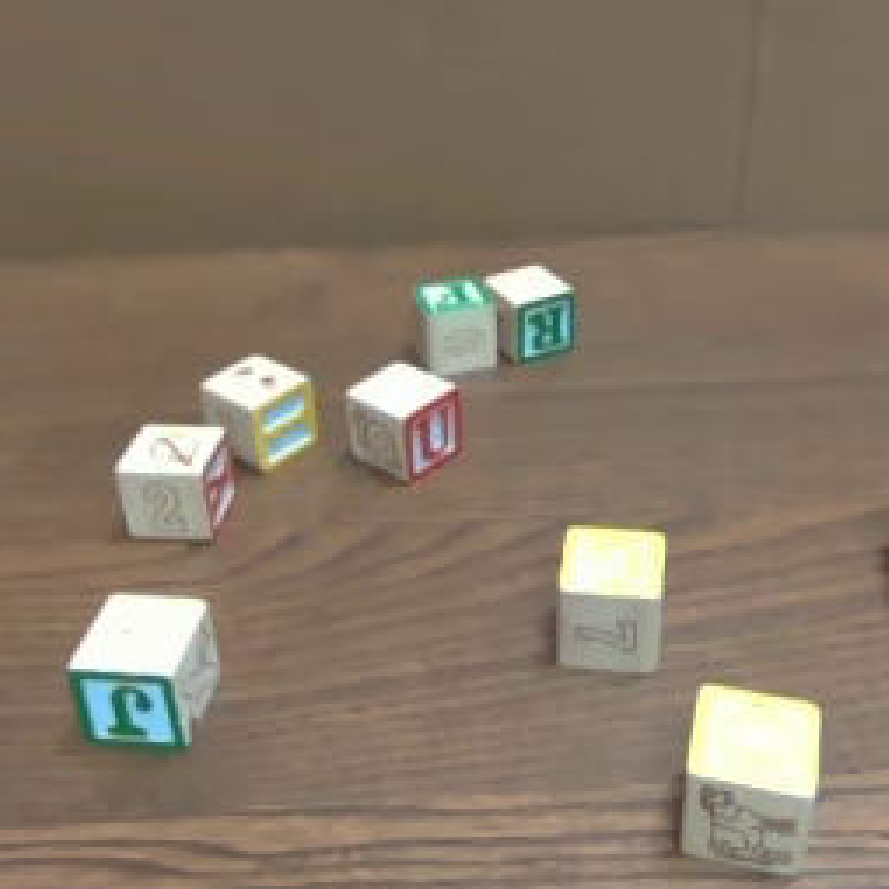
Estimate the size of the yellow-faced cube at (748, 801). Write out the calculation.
Actual size ≈ 4.1 cm
Endpoints: (739, 864), (764, 695)
Size in pixels = sqrt((764 - 739)^2 + (864 - 695)^2) = 171 px
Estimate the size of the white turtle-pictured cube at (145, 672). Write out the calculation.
Actual size ≈ 4.1 cm
Endpoints: (145, 596), (145, 747)
Size in pixels = 747 - 596 = 151 px
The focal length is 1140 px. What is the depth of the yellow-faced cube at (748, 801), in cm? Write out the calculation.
Distance = focal length * actual size / size in pixels = 1140 * 4.1 / 171 = 27.3 cm
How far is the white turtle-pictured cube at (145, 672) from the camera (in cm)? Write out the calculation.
Distance = focal length * actual size / size in pixels = 1140 * 4.1 / 151 = 31.0 cm
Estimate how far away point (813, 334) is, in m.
0.520
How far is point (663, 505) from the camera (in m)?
0.409
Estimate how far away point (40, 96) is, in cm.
60.2
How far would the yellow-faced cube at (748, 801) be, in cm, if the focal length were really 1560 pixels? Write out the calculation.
Distance = focal length * actual size / size in pixels = 1560 * 4.1 / 171 = 37.4 cm
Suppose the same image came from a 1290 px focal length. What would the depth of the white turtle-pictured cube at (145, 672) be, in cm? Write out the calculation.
Distance = focal length * actual size / size in pixels = 1290 * 4.1 / 151 = 35.0 cm
